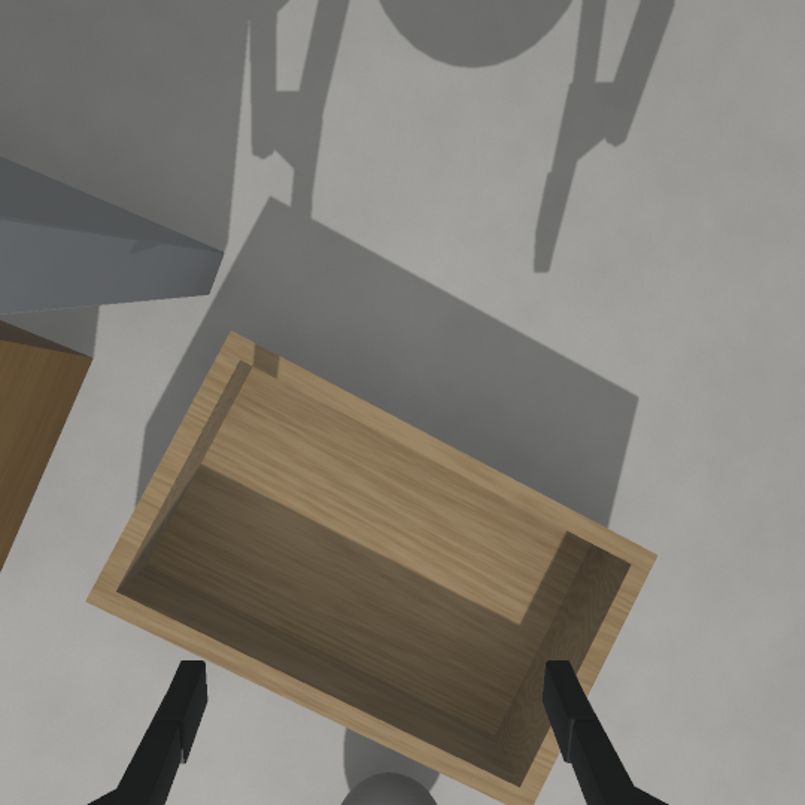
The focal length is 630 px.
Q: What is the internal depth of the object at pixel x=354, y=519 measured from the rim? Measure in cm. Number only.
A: 3
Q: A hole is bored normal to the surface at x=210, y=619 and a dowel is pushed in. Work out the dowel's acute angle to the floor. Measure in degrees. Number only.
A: 0
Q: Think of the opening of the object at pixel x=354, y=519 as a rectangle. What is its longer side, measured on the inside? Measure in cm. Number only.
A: 15
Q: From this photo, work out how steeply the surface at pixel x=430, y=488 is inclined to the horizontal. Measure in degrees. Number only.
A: 0
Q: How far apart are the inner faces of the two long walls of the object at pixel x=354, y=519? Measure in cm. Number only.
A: 9
